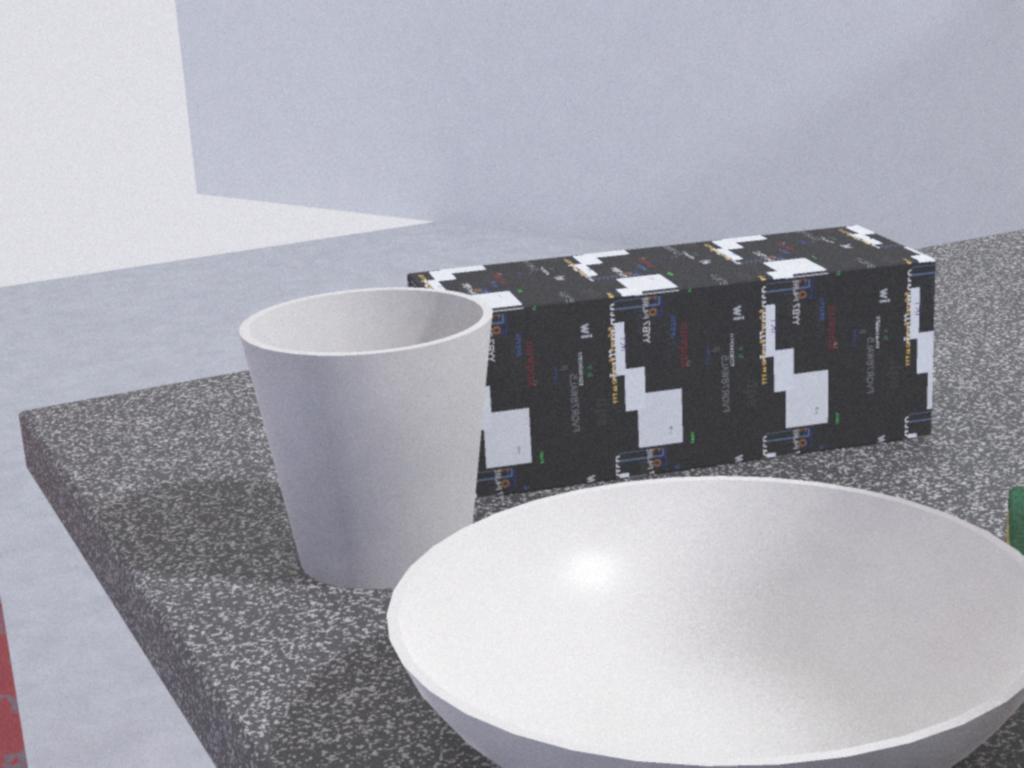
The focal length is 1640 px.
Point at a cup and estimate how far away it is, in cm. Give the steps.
Position in the image: (372, 423)
Edge pixels: (267, 438), (479, 438)
Size in pixels = 479 - 267 = 212 px
Physical size: about 7.0 cm
Distance from the camera = focal length * physical size / size in pixels = 1640 * 7.0 / 212 = 54.2 cm
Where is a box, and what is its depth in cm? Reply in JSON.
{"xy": [698, 355], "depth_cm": 62.6}
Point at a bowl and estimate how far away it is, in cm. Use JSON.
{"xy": [717, 629], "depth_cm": 48.8}
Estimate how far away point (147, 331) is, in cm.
416.1
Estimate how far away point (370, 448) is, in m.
0.53
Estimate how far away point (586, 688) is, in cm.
46.5
